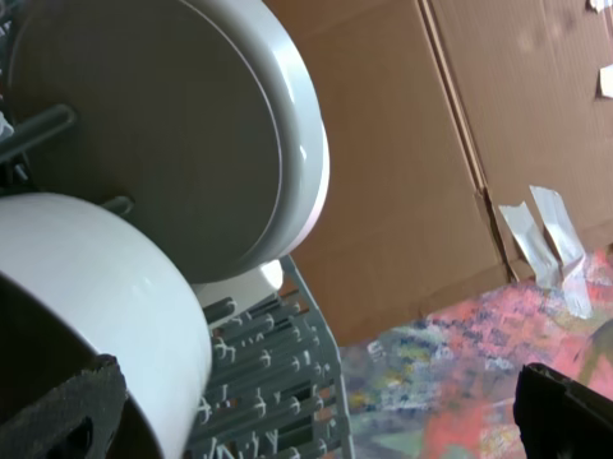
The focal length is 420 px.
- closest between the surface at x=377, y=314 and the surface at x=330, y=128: The surface at x=330, y=128.
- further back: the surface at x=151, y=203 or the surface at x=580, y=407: The surface at x=151, y=203.
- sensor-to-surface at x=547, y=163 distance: 780 millimetres.
